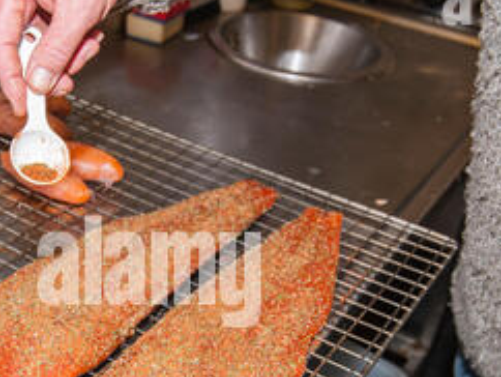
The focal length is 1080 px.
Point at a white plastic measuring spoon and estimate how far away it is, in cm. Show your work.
Location: (38, 131)
Edges: (25, 30), (44, 183)
Size in pixels = sqrt((44 - 25)^2 + (183 - 30)^2) = 154 px
True size ≈ 12.4 cm
Distance from the camera = focal length * true size / size in pixels = 1080 * 12.4 / 154 = 87.0 cm
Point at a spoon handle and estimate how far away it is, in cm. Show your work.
Location: (32, 96)
Edges: (27, 27), (38, 127)
Size in pixels = sqrt((38 - 27)^2 + (127 - 27)^2) = 101 px
True size ≈ 7.8 cm
Distance from the camera = focal length * true size / size in pixels = 1080 * 7.8 / 101 = 83.4 cm
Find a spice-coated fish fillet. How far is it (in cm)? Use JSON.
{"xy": [94, 322], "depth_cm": 78.1}
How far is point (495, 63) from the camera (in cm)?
74.7
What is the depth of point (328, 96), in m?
1.17
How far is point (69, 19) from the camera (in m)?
0.77
